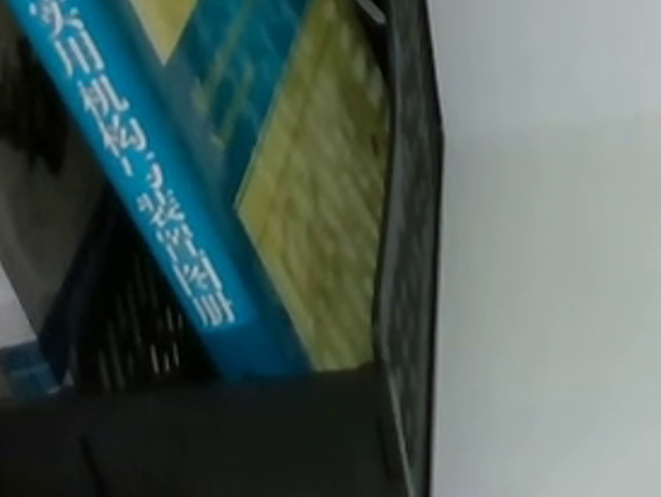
* **the spot at pixel column 353, row 295 distance from the spot at pixel column 510, row 145 (centimetres):** 16
* **true distance the spot at pixel column 654, row 10 to the spot at pixel column 621, row 102 (centimetres):** 4
* **d(the spot at pixel column 30, row 186, the spot at pixel column 647, row 95) (centimetres):** 27
* **closer to camera (the spot at pixel column 527, row 182 vs the spot at pixel column 353, row 295):** spot at pixel column 353, row 295
* **depth to the spot at pixel column 30, row 186 (centimetres):** 46
* **lens-to-spot at pixel column 510, row 145 distance (centimetres):** 59
* **the spot at pixel column 647, row 95 depth value (centimetres):** 60
* **the spot at pixel column 621, row 102 range from camera (centimetres):** 60
